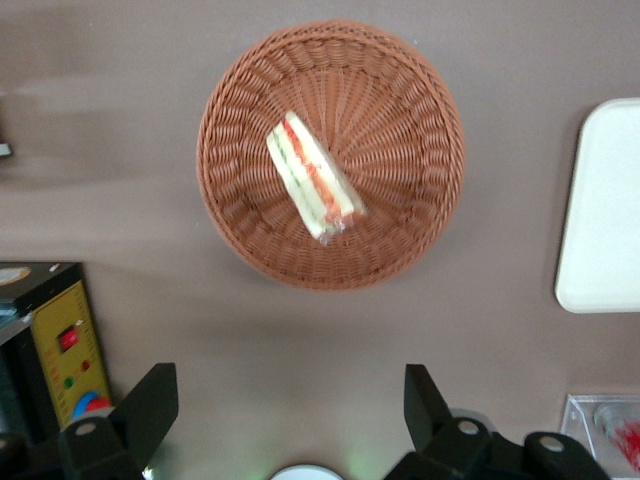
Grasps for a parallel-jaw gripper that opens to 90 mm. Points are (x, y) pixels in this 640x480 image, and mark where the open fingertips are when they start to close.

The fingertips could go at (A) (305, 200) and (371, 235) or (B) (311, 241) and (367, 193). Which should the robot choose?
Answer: B

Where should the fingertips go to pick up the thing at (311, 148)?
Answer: [[296, 220], [342, 167]]

